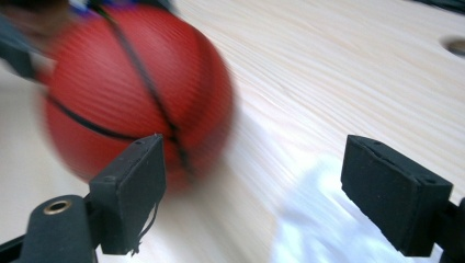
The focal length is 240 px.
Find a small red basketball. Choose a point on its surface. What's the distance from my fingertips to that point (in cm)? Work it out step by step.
Where the fingertips would meet: pixel (250, 145), depth ≈ 11.2 cm
Small red basketball: pixel (137, 82), depth ≈ 13.0 cm
Ahead = object depth - fingertip depth = 13.0 - 11.2 = 1.8 cm
Right of the fingertips ≈ -6.0 cm
Down from the fingertips ≈ -3.3 cm
Distance = √(ahead² + right² + down²) = √(1.8² + (-6.0)² + (-3.3)²) = 7.1 cm
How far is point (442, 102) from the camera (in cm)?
23.7
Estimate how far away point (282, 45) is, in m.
0.32
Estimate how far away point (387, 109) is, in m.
0.24
